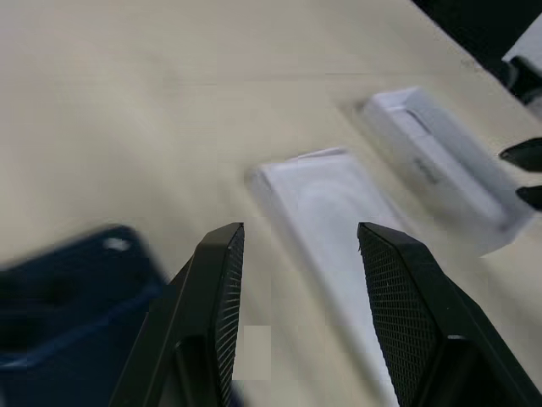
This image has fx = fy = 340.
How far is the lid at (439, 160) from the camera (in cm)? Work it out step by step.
Physical span ≈ 18.5 cm
Endpoints: (374, 94), (514, 237)
Span in pixels = sqrt((514 - 374)^2 + (237 - 94)^2) = 200 px
Distance = focal length * physical span / span in pixels = 340 * 18.5 / 200 = 31.4 cm
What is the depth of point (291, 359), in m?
0.175
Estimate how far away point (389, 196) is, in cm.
27.8
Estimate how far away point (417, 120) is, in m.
0.355
